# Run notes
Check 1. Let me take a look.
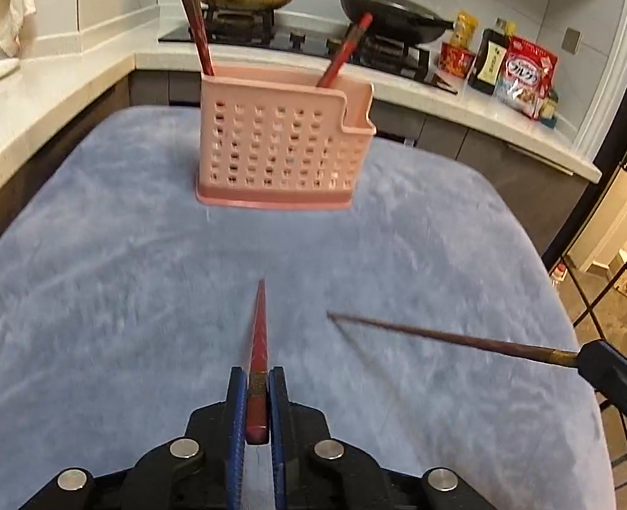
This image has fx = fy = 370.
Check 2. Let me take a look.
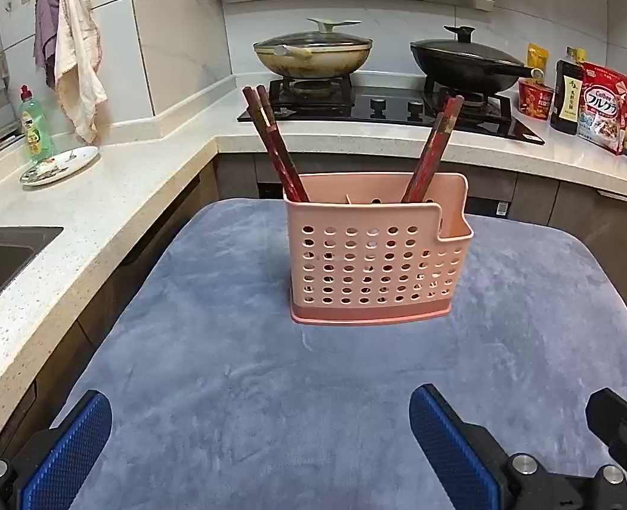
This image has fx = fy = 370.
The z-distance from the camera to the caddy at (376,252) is 33.6 centimeters.
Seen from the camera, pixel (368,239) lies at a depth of 32.6 centimeters.
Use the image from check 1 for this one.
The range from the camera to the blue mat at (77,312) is 25.2 centimeters.
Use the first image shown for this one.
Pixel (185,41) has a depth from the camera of 73.3 centimeters.
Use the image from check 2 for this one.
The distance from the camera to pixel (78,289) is 36.5 centimeters.
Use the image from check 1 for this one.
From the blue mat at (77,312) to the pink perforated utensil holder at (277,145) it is 24.4 centimeters.
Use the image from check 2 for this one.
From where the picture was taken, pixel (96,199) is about 53.0 centimeters away.
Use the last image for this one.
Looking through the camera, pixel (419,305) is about 38.6 centimeters away.
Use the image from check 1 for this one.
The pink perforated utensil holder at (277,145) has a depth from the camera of 35.6 centimeters.
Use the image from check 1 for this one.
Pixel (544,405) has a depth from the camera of 30.2 centimeters.
